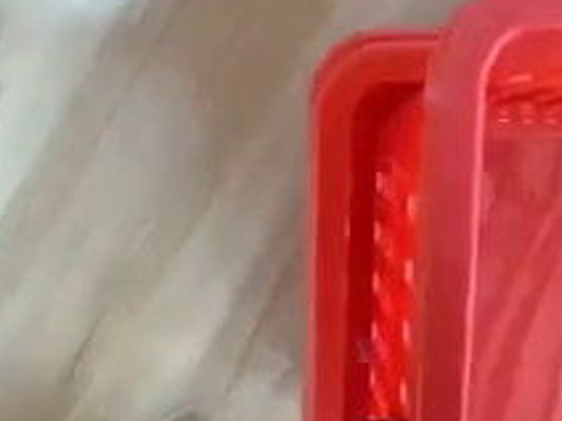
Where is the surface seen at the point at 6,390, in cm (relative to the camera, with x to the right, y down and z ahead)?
(-6.0, 4.0, 18.8)

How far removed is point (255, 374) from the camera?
19.4 cm

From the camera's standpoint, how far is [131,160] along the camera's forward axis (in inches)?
6.86

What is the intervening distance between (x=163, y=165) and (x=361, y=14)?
0.05 meters

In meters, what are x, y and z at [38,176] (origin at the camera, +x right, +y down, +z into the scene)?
(-0.047, -0.006, 0.173)

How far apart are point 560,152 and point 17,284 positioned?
0.366 feet

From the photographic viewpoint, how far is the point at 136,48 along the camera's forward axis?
16.7 cm

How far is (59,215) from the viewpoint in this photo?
176mm

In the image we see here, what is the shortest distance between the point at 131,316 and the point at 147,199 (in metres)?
0.03

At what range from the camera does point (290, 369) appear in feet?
0.64

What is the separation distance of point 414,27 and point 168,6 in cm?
4.7

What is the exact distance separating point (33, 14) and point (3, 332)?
0.07 meters

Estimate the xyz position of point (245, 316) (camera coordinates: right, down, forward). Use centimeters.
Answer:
(-0.8, 2.4, 18.9)

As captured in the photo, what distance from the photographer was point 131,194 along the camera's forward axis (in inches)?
6.96

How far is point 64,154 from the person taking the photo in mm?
172

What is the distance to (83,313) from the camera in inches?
7.26

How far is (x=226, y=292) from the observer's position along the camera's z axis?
187 millimetres

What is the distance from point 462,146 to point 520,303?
0.10 m
